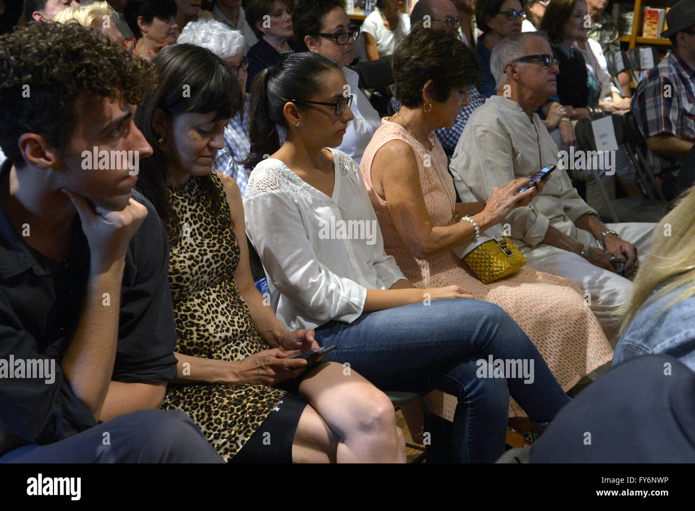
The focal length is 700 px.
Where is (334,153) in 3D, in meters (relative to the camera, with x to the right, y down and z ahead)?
(-0.04, -0.31, 2.11)

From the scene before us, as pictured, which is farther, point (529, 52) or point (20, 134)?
point (529, 52)

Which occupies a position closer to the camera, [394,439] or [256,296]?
[394,439]

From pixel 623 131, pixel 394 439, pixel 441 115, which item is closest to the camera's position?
pixel 394 439

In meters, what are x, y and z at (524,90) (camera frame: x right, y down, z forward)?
(0.72, -0.67, 2.86)

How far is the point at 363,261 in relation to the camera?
2020 mm

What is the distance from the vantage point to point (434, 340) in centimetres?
173

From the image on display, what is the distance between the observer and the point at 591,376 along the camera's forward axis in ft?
7.67

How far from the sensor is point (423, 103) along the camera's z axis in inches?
93.7

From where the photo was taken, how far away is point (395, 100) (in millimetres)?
2895

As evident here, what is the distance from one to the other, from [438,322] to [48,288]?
0.93 meters

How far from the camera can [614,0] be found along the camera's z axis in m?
6.14

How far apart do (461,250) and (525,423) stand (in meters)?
0.60

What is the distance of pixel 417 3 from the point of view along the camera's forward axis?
394cm

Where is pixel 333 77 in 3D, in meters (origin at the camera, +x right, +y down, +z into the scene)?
(-0.04, -0.50, 1.98)

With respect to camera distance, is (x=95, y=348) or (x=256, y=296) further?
(x=256, y=296)

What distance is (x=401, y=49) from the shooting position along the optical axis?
2.45 metres

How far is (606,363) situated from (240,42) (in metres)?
1.72

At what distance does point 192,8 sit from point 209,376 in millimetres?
2420

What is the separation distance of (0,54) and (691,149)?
2791 mm

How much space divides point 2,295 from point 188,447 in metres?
0.39

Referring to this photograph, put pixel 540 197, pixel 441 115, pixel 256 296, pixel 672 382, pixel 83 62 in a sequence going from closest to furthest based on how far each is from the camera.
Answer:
1. pixel 672 382
2. pixel 83 62
3. pixel 256 296
4. pixel 441 115
5. pixel 540 197

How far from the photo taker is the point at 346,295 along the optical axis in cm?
182
